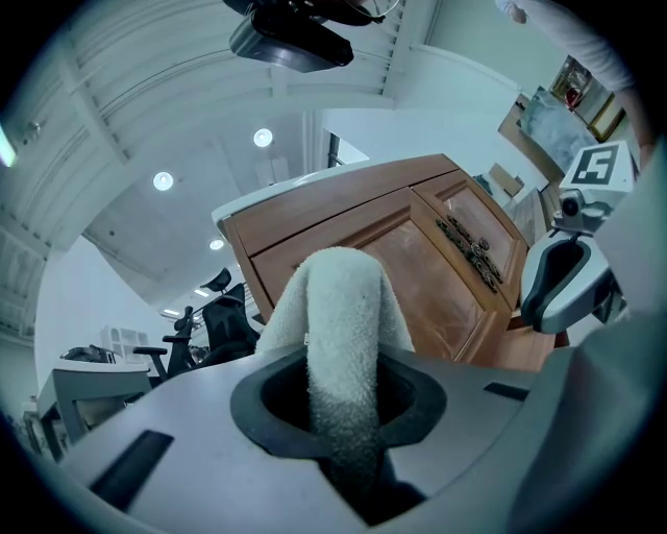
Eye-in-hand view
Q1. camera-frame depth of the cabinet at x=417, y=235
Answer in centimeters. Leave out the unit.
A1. 21

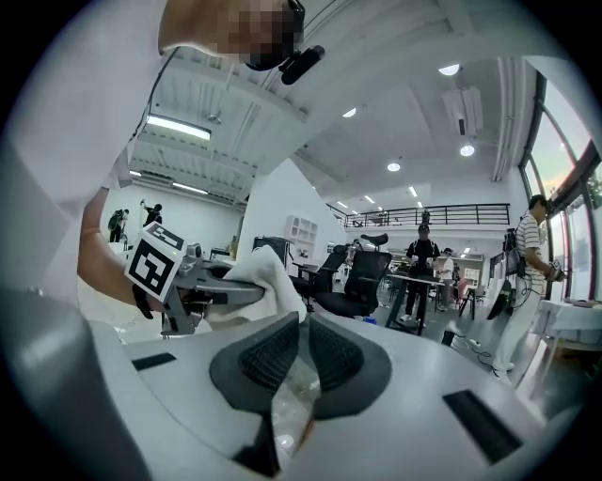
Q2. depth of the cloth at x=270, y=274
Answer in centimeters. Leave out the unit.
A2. 19

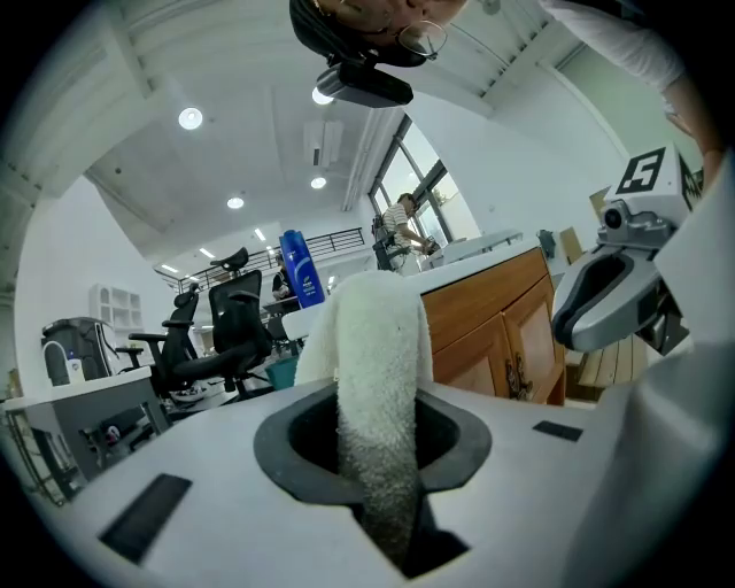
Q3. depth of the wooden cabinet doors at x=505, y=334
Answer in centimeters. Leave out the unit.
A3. 24

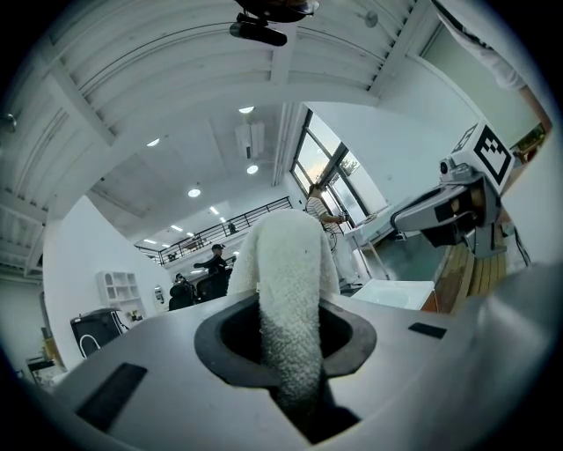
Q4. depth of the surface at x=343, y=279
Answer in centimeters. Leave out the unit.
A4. 183

